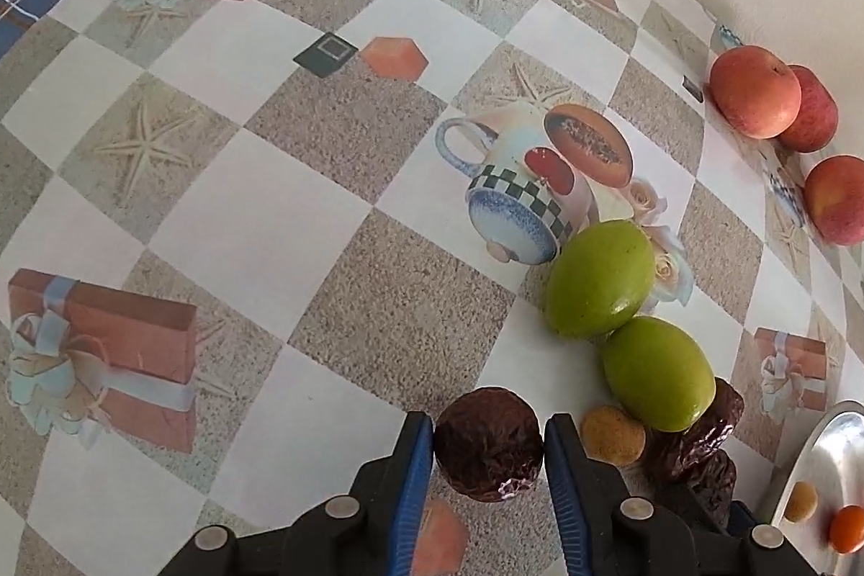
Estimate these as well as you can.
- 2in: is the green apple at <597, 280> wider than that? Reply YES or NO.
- NO
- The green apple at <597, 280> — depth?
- approximately 15.6cm
